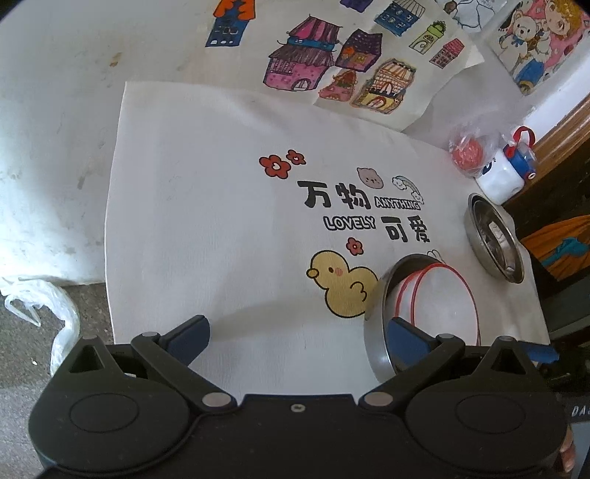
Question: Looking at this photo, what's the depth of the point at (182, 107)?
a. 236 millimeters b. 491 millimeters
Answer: a. 236 millimeters

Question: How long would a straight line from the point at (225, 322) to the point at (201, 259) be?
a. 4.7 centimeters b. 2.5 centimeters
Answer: a. 4.7 centimeters

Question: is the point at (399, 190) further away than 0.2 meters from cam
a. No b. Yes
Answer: b. Yes

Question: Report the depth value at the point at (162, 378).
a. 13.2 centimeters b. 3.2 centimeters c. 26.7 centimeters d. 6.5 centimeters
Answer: d. 6.5 centimeters

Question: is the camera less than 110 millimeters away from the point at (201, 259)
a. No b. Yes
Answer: a. No

